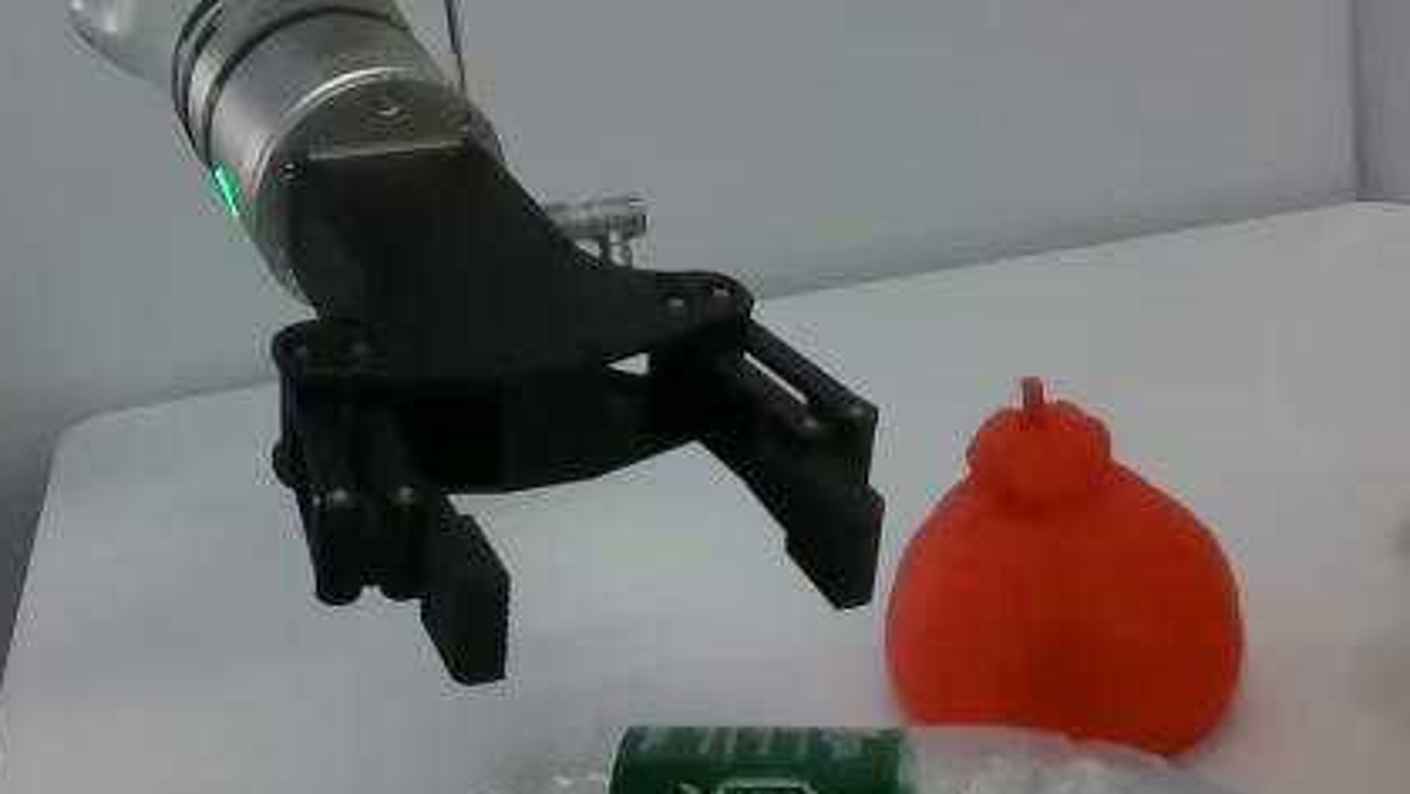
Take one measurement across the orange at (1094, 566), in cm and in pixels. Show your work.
Real size ≈ 7.5 cm
Opposite edges: (908, 543), (1236, 584)
Size in pixels = √((1236 - 908)² + (584 - 543)²) = 331 px
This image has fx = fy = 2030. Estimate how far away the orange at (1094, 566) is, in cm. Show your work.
Depth = focal length × real size / size in pixels = 2030 × 7.5 / 331 = 46.0 cm
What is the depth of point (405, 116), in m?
0.449
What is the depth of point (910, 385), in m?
0.760
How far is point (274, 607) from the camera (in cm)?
62.9
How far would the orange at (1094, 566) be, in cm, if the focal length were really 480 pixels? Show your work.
Depth = focal length × real size / size in pixels = 480 × 7.5 / 331 = 10.9 cm
